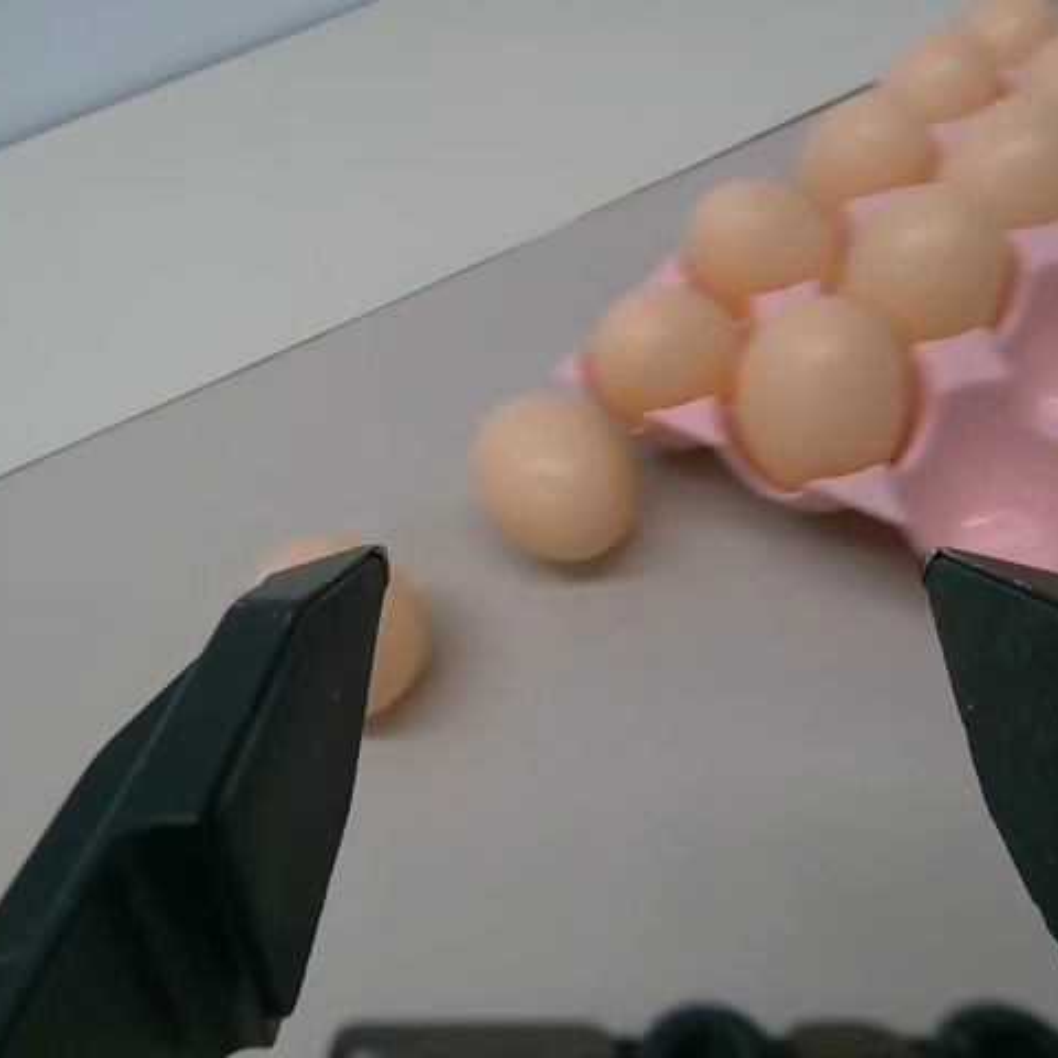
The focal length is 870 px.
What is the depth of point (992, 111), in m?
0.225
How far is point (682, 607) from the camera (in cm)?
19.9
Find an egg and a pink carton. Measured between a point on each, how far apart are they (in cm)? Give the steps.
Egg: at (552, 463), depth ~ 20.0 cm
Pink carton: at (1054, 417), depth ~ 18.8 cm
Difference across the image ~ 11.0 cm
Depth difference = 20.0 - 18.8 = 1.2 cm
Distance = sqrt(difference across the image**2 + depth difference**2) = sqrt(11.0**2 + 1.2**2) = 11.1 cm
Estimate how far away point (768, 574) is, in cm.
20.1
